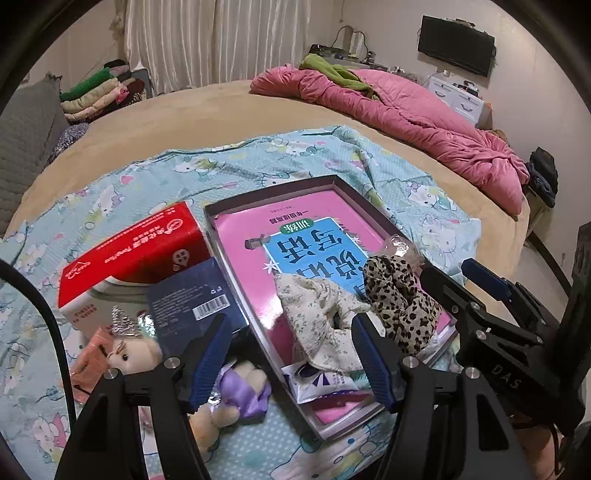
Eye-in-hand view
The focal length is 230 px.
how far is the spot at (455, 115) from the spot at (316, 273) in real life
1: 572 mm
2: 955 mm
2

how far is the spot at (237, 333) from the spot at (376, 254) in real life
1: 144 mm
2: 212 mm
2

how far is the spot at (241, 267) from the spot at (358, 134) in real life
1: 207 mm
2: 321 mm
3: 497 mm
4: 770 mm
3

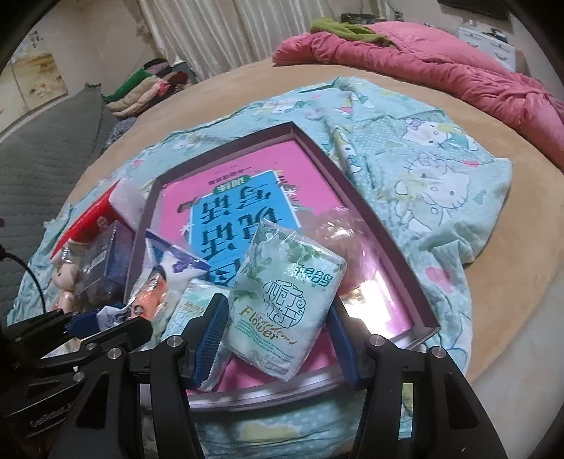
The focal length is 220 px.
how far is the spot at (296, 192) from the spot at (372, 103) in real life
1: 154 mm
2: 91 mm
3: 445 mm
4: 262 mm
4

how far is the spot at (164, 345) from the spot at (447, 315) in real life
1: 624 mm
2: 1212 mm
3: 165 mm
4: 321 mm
3

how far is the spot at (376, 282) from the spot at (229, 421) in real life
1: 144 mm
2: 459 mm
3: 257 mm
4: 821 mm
1

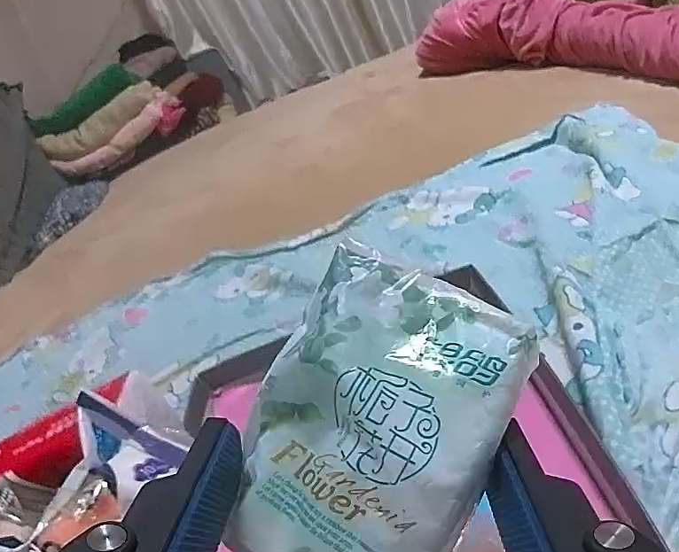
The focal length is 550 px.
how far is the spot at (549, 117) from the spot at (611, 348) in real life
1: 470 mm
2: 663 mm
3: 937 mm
1

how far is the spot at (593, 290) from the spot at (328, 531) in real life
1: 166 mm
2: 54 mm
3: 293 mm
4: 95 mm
3

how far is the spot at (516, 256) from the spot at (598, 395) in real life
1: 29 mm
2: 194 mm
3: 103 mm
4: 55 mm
2

